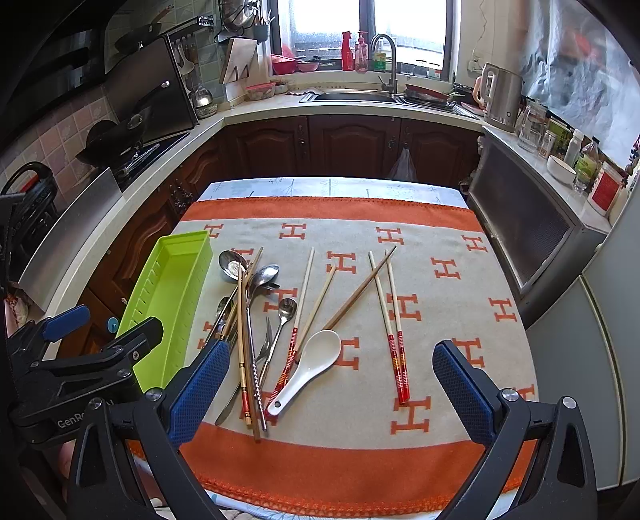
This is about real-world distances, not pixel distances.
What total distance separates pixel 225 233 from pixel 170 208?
32.9cm

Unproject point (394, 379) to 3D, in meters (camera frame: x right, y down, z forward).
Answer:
(0.077, 0.126, 0.273)

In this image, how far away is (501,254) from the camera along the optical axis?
0.719 m

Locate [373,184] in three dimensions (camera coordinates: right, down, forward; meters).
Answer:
(0.101, -0.219, 0.558)

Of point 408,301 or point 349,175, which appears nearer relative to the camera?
point 408,301

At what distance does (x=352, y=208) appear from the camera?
485 mm

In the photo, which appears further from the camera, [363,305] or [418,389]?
[363,305]

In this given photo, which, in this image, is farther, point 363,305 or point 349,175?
point 349,175

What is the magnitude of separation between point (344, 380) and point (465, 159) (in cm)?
104.7

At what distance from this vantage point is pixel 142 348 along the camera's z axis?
0.106m

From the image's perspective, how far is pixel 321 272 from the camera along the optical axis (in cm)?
38.2

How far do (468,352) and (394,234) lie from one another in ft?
0.801

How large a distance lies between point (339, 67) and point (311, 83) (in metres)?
0.199

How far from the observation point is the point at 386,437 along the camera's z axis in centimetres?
22.7

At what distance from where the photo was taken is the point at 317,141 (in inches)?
35.08

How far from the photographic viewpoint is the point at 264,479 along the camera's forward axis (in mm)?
195

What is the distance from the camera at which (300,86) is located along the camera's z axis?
43.22 inches

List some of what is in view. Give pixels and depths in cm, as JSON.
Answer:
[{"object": "cloth", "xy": [460, 288], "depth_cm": 35.5}]
